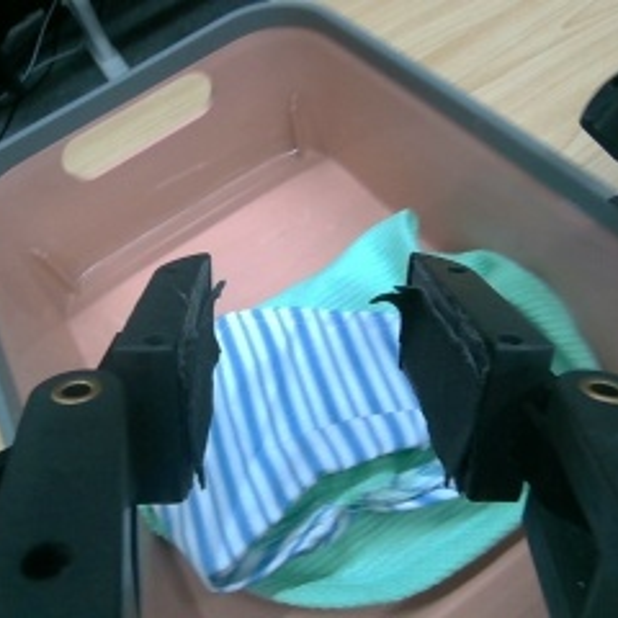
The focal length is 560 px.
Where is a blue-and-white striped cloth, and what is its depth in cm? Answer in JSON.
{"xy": [318, 410], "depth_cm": 21.2}
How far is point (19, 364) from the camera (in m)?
0.206
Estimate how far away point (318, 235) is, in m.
0.295
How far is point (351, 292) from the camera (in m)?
0.240
